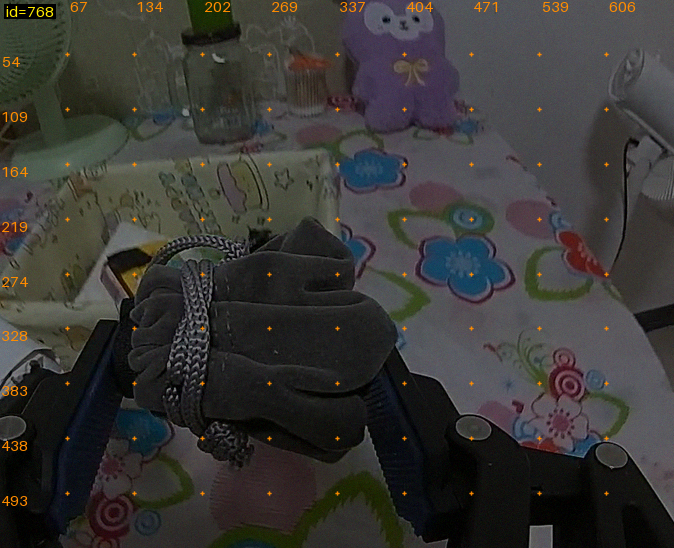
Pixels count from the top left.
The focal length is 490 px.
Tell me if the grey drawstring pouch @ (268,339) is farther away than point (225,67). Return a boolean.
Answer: false
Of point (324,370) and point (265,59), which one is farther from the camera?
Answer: Point (265,59) sits farther back.
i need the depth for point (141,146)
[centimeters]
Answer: Maybe 59 centimetres.
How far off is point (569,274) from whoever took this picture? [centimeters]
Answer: Point (569,274) sits about 38 centimetres away.
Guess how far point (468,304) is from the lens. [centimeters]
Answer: Maybe 36 centimetres.
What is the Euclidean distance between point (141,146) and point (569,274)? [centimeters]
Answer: ~52 centimetres
